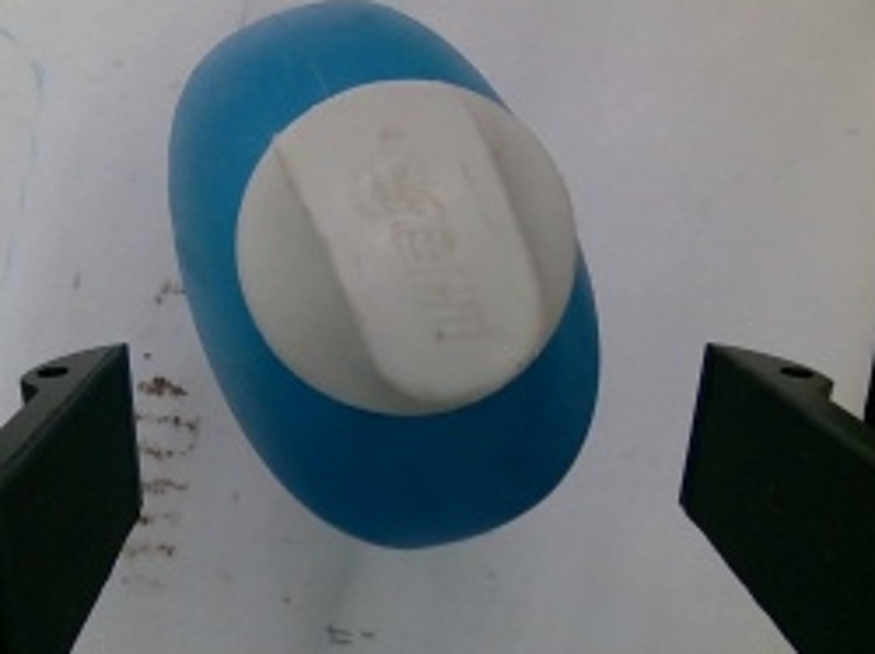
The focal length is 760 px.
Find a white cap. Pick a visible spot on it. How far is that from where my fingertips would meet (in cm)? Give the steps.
Where the fingertips would meet: pixel (411, 424), depth ≈ 11.4 cm
White cap: pixel (404, 215), depth ≈ 6.6 cm
Ahead = object depth − fingertip depth = 6.6 − 11.4 = -4.8 cm
Right of the fingertips ≈ -0.5 cm
Down from the fingertips ≈ -2.1 cm
Total distance = √(ahead² + right² + down²) = √((-4.8)² + (-0.5)² + (-2.1)²) = 5.3 cm
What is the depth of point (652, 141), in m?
0.265
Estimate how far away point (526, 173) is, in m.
0.070
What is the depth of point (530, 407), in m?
0.095
